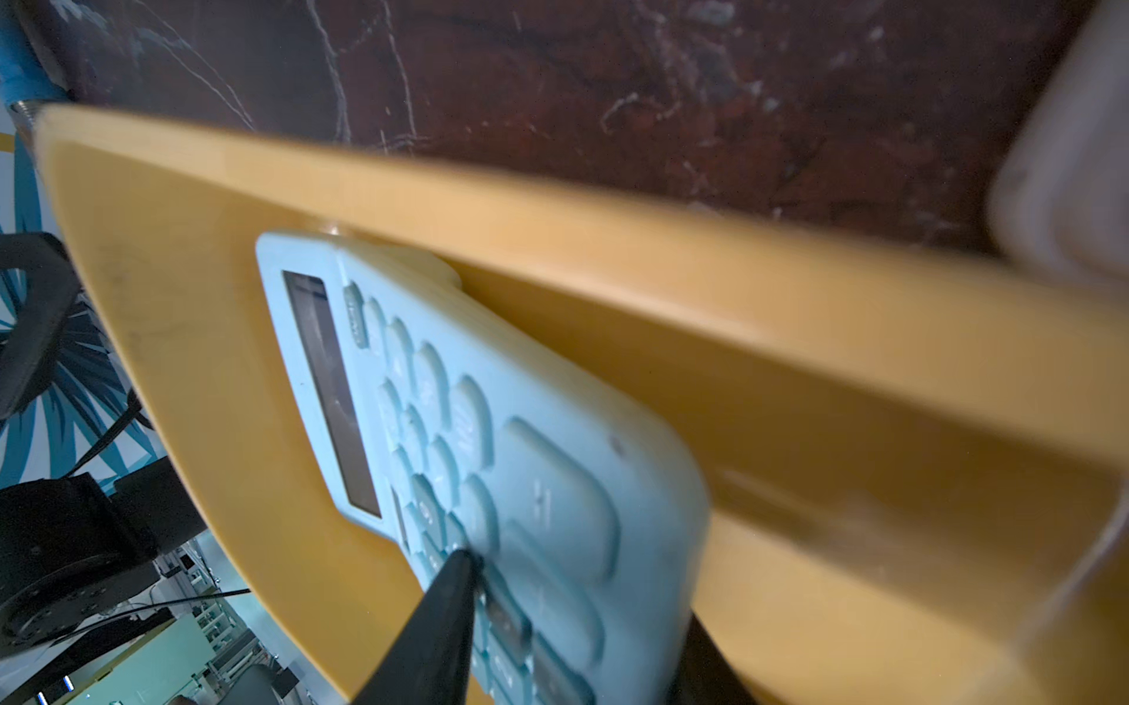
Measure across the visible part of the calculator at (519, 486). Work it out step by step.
Actual size ≈ 12.1 cm
Edges: (316, 234), (672, 677)
Apparent size = √((672 - 316)² + (677 - 234)²) = 568 px
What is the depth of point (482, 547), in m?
0.081
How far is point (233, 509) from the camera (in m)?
0.156
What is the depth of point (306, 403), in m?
0.144
